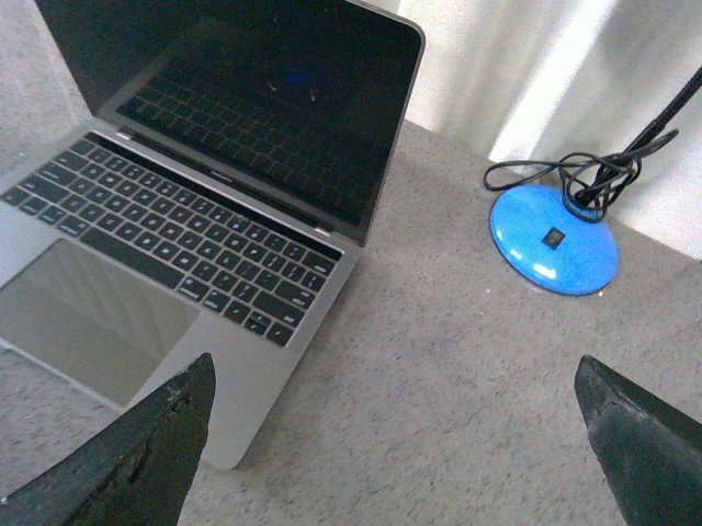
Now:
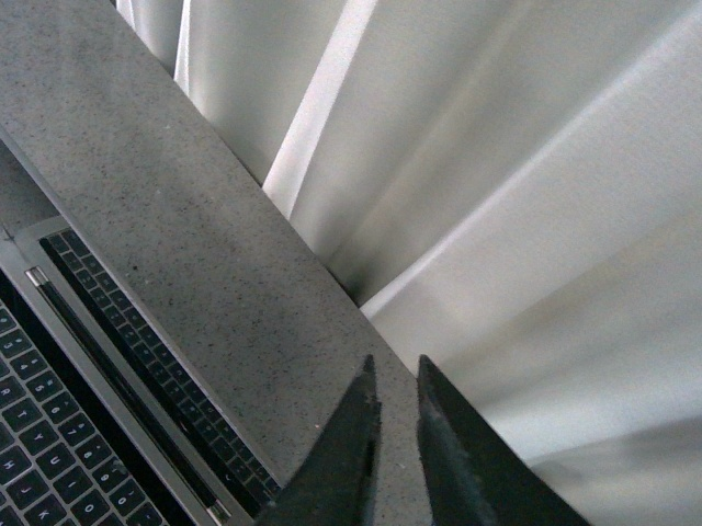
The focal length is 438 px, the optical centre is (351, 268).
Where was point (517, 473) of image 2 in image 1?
on the gripper
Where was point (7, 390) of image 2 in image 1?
[144, 195]
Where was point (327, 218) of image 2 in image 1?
hidden
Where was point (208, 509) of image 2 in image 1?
[315, 228]
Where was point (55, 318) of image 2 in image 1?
[150, 152]
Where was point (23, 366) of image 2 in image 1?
[146, 181]
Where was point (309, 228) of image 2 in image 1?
hidden
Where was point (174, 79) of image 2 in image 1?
out of view
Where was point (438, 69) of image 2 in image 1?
out of view
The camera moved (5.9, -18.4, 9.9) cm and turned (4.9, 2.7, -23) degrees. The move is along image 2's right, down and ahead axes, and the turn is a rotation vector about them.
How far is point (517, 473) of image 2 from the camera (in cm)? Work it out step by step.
In image 1: it moves with the camera, so can't triangulate
Depth by eye ~ 6.6 cm
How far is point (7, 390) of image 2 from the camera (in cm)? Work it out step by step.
In image 1: (144, 195)
Lens distortion: small
Corrected for the turn = (144, 195) rotated by (-4.9, -2.7, 23) degrees = (161, 152)
Shift in y = 152 - 390 = -238 px
Pixels from centre = 152 - 268 = -116 px
Depth = (focal length * move down - pixels from centre * move ahead) / shift = (438 * (-18.4) - (-116) * 9.9) / (-238) = (-8059.2 - (-1148.4)) / (-238) = -6910.8 / (-238) = 29.0 cm
